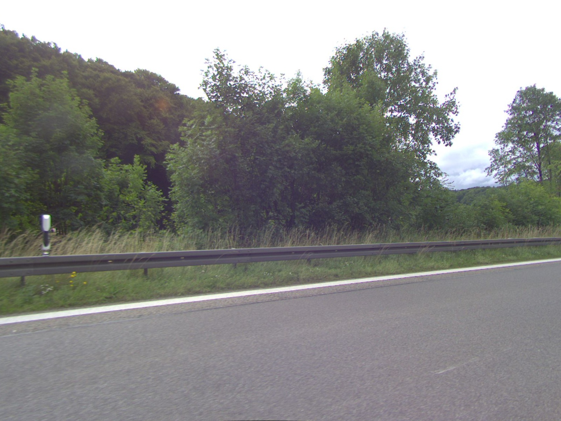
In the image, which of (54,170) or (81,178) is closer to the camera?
(54,170)

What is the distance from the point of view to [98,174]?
13.2 meters

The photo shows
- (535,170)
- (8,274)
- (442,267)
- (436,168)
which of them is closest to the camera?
(8,274)

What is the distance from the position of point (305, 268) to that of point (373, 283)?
157 centimetres

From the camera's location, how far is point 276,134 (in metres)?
11.0

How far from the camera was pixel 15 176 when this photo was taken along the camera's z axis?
10.1 m

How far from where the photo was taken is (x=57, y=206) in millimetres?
11992

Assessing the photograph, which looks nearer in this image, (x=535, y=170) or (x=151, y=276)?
(x=151, y=276)

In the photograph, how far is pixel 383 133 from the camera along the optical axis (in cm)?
1423

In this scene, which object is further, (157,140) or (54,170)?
(157,140)

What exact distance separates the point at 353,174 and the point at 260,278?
6251 millimetres

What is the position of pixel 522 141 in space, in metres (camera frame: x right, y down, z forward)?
(32.25, -8.83, 47.59)

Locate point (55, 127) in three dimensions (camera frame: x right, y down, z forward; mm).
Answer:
(-7856, -2778, 11742)

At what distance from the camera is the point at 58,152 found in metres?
12.0

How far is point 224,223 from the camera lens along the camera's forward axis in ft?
32.6

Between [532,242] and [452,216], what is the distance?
3.35 m

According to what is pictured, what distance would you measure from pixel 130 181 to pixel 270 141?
8.38 meters

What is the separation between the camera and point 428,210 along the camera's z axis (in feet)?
54.2

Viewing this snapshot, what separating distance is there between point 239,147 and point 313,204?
3.03m

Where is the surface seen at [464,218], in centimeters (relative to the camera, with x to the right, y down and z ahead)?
(924, 40, 1776)

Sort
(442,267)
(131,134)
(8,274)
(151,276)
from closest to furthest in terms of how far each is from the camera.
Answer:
(8,274)
(151,276)
(442,267)
(131,134)

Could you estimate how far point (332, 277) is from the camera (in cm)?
804

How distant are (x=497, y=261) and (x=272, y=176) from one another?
25.2 feet
